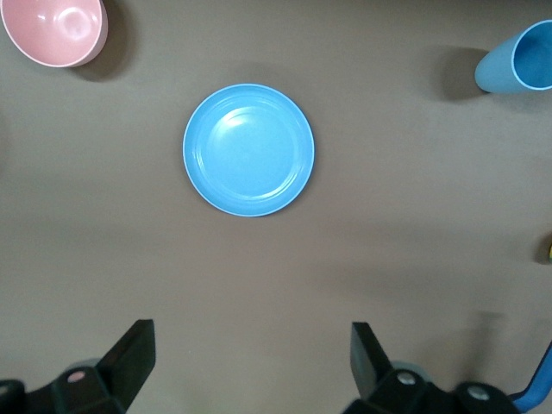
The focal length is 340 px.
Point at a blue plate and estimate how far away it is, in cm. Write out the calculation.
Pixel: (248, 149)
Edge pixels: (182, 150), (315, 150)
Size in the image = 315 - 182 = 133 px
True size ≈ 20.2 cm
Distance = focal length × true size / size in the image = 340 × 20.2 / 133 = 51.6 cm
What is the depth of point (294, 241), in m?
0.550
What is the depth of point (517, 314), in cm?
56.4
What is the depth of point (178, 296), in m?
0.576
